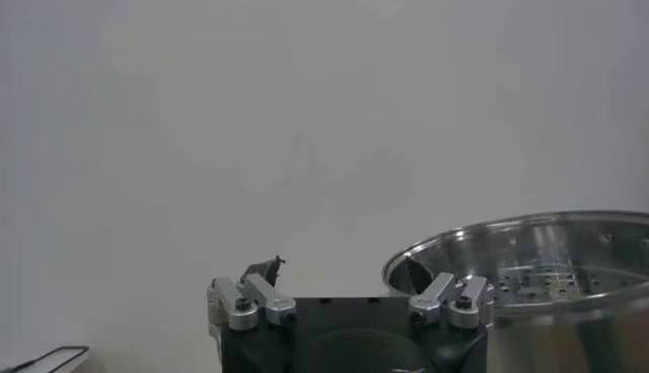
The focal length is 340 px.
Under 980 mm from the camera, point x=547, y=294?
Yep.
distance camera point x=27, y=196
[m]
0.52 m.
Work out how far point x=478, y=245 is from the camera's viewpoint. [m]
0.50 m.
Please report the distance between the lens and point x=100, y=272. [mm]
550 mm.
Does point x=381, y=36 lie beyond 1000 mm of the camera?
Nope.
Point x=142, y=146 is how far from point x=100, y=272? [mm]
221 mm.
